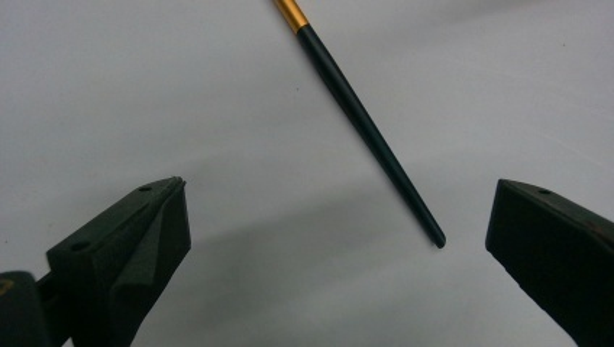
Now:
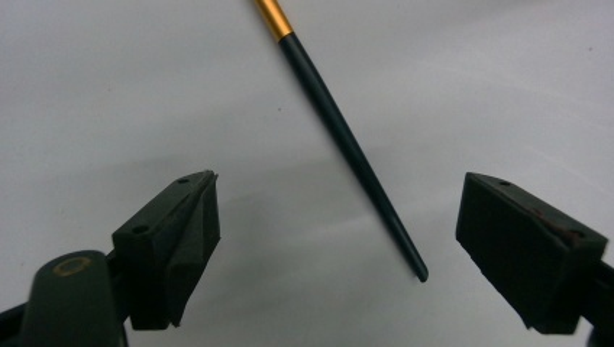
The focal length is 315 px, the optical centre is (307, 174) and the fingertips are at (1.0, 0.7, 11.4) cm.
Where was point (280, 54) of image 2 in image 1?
[297, 44]
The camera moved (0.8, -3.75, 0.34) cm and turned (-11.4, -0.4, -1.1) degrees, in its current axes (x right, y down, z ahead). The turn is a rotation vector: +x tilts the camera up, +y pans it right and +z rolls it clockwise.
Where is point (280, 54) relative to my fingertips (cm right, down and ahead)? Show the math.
In image 1: (297, 44)
Lens distortion: small
Corrected for the turn = (297, 44) rotated by (11.4, 0.4, 1.1) degrees = (302, -37)
Disparity in y = -37 - 54 = -91 px
Pixels from centre = -37 - 174 = -211 px
Depth = (focal length * move down - pixels from centre * move ahead) / disparity = (315 * (-3.75) - (-211) * 0.34) / (-91) = (-1181.25 - (-71.74)) / (-91) = -1109.51 / (-91) = 12.2 cm
Right of the camera = (x - centre x) * depth / focal length = (280 - 307) * 12.2 / 315 = -1.0 cm
Down from the camera = (y - centre y) * depth / focal length = (54 - 174) * 12.2 / 315 = -4.6 cm
From the fingertips = (right, down, depth) - fingertips = (-1.0, -4.6, 12.2) - (1.0, 0.7, 11.4) = (-2.0, -5.3, 0.8) cm
Would closing now pinch that exact spot? no
